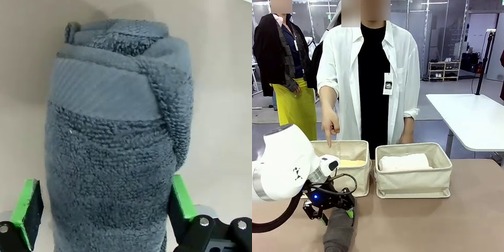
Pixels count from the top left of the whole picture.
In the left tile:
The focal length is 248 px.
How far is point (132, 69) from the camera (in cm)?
10.3
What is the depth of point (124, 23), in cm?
11.1
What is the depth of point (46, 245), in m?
0.196
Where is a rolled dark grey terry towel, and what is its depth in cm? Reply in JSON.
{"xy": [116, 155], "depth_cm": 11.3}
